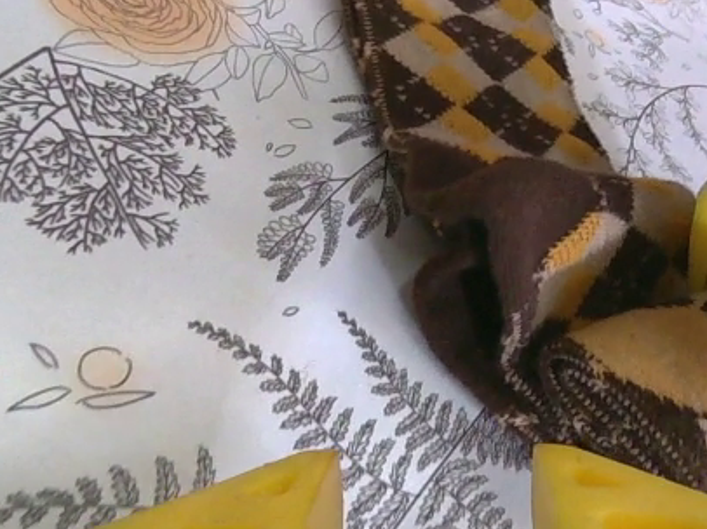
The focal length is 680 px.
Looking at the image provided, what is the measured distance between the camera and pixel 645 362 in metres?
0.120

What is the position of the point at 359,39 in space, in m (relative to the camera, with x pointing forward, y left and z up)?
(0.179, -0.002, 0.060)

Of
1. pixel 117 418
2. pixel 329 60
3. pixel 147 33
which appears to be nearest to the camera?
pixel 117 418

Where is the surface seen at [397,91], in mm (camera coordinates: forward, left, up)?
(170, -11, 44)

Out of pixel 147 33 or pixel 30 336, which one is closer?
pixel 30 336

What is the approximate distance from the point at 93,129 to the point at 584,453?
103 mm

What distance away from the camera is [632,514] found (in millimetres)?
69

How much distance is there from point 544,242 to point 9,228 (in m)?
0.094

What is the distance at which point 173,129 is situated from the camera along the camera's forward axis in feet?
0.454

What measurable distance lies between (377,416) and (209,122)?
0.228 feet

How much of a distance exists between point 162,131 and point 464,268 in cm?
6.6

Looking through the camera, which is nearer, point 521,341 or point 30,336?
point 30,336

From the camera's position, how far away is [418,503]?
0.386 ft

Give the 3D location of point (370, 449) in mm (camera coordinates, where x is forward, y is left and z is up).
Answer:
(119, -3, -32)

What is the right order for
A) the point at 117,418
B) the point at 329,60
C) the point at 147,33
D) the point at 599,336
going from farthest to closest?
the point at 329,60 → the point at 147,33 → the point at 599,336 → the point at 117,418

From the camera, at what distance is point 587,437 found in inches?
4.70

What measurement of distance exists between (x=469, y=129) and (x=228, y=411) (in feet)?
0.319

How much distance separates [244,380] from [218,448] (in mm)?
12

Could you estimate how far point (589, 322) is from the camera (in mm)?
143

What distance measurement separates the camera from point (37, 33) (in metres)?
0.137

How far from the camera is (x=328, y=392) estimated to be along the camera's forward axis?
0.122 metres

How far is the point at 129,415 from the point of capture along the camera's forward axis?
106 mm

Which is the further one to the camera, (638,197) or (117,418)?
(638,197)
